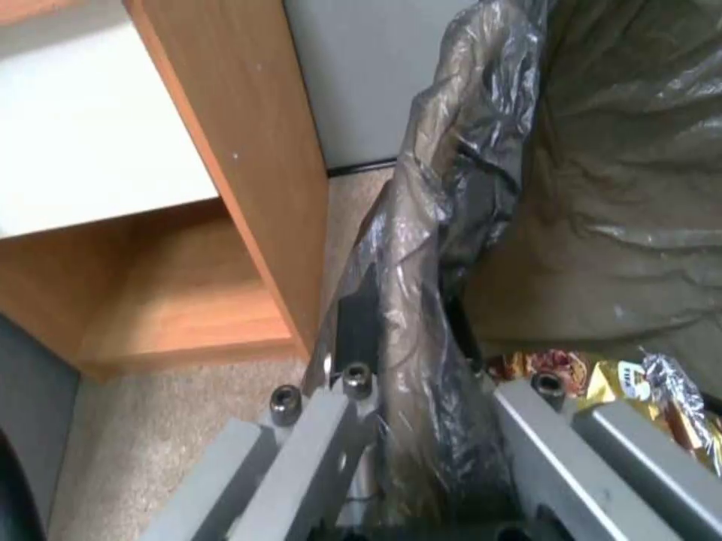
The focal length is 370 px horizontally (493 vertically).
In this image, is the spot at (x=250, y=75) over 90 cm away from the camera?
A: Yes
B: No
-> B: No
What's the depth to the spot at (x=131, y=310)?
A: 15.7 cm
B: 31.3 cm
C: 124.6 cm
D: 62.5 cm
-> D: 62.5 cm
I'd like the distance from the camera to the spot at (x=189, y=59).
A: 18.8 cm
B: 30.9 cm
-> B: 30.9 cm
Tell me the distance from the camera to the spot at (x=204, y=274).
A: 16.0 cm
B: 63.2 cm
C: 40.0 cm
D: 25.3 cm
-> B: 63.2 cm
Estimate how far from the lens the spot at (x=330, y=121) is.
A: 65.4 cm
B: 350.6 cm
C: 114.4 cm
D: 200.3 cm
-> A: 65.4 cm
